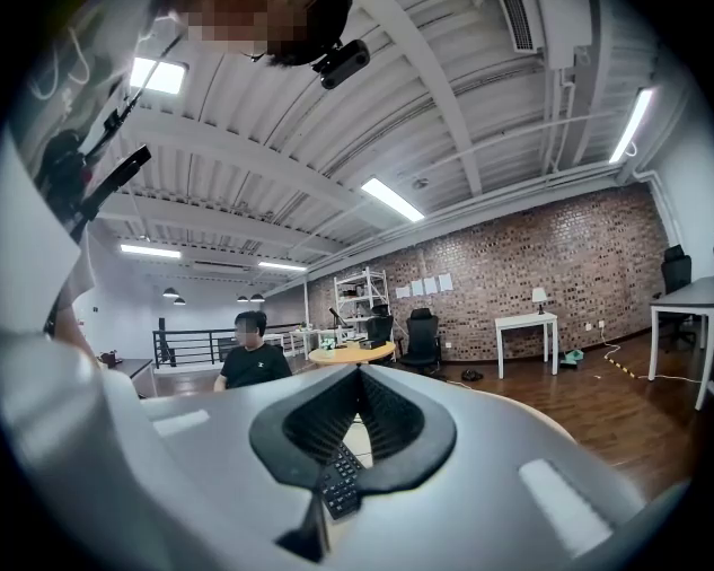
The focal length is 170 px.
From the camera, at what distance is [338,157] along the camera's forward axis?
1743 millimetres

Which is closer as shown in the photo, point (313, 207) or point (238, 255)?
point (313, 207)

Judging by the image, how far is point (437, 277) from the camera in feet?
9.501

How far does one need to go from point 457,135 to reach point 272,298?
6549 mm

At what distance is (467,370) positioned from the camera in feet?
6.797

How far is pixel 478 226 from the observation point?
2418 mm

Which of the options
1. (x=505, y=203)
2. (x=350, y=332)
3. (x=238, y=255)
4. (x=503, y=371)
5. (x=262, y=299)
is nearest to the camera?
(x=503, y=371)

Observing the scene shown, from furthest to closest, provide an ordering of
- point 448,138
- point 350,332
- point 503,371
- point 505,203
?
point 350,332 → point 505,203 → point 503,371 → point 448,138

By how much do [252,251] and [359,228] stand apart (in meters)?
2.890

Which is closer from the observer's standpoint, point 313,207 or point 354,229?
point 313,207

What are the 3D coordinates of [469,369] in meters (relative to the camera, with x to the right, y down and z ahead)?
(1.758, 1.326, 2.248)

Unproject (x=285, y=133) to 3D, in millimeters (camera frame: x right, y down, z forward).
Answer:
(-731, -1538, 1329)

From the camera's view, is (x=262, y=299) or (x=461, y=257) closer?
(x=461, y=257)

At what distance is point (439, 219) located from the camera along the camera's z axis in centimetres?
256.8

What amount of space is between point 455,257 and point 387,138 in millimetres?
2130

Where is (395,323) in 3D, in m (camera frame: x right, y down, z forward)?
(0.770, 0.762, 3.363)

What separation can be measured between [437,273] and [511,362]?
76.06 inches

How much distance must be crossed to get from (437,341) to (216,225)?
3.833 metres

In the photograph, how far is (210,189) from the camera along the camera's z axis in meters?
1.780

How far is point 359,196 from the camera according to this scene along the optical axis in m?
2.521

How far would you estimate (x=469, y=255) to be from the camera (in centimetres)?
252.7

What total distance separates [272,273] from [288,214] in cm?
282.3

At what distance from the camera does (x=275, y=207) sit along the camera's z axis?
253.4 cm
